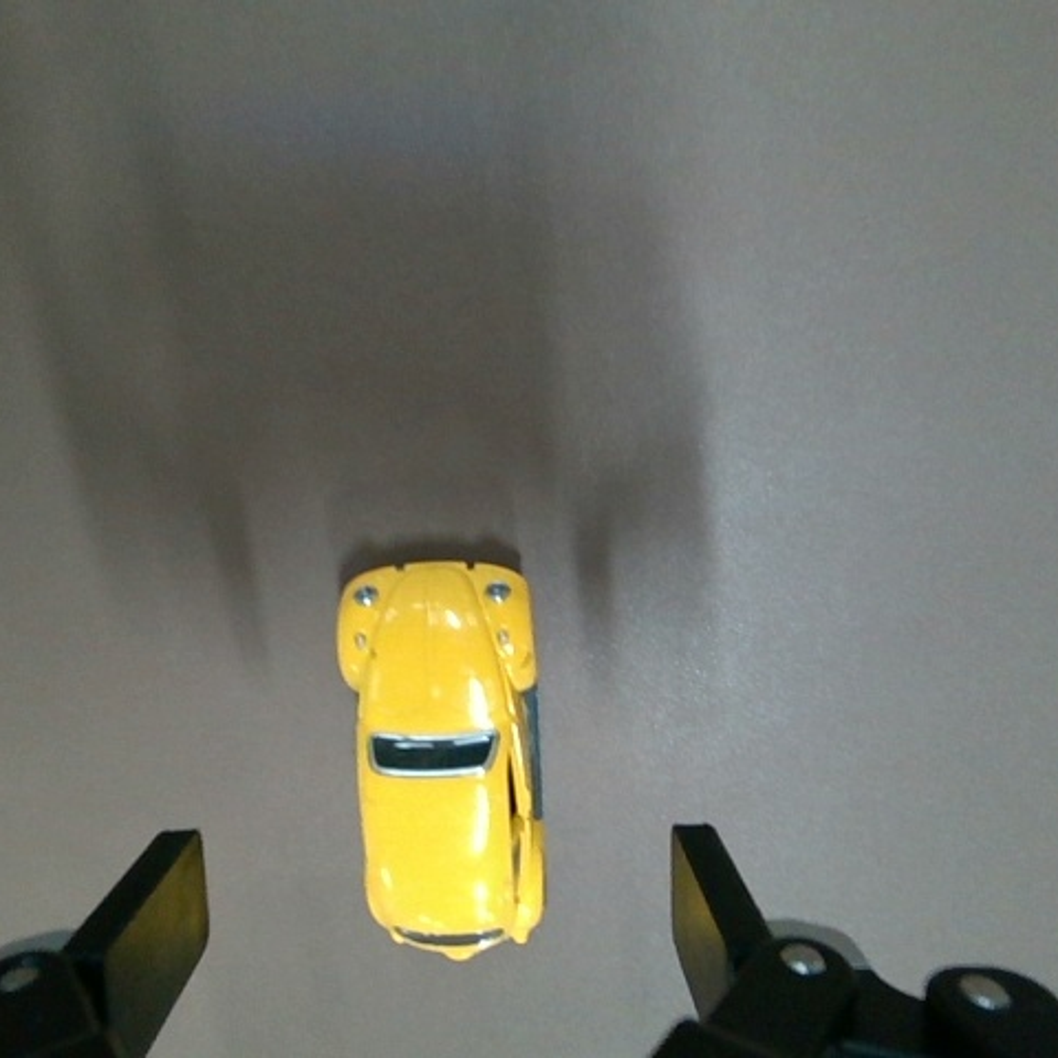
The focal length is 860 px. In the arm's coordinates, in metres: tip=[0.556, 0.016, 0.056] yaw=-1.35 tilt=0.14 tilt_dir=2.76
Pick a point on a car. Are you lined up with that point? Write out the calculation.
Car: pixel (441, 752)
Spot straight below the gripper: (450, 801)
Error right in the image ≈ -0.001 m
Error up in the image ≈ 0.012 m
Image right, in the arm's axes = (cos(yaw), sin(yaw)) = (cos(-1.35), sin(-1.35)) = (0.219, -0.976)
Image up, in the arm's axes = (-sin(yaw), cos(yaw)) = (0.976, 0.219)
Move = error right × image right + error up × image up = -0.001 × (0.219, -0.976) + 0.012 × (0.976, 0.219) = (0.011, 0.004) m
New position = tip + move = (0.556, 0.016) + (0.011, 0.004) = (0.567, 0.020) m
Length of the move = √(0.011² + 0.004²) = 0.012 m
Lined up (within 0.02 m)? 0.012 < 0.02, so yes
